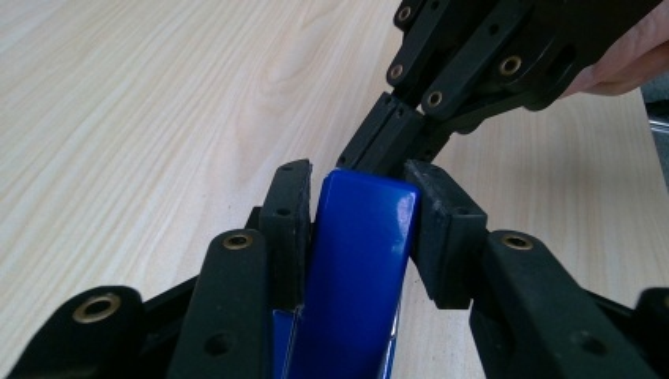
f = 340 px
the blue stapler near column 355, row 267 depth value: 0.080m
the surface at column 578, row 213 distance from the blue stapler near column 355, row 267: 0.174m
line length the surface at column 601, row 289 to the surface at column 248, row 63: 0.264m
the surface at column 248, row 63 rearward offset from the surface at column 601, row 289: 0.093m
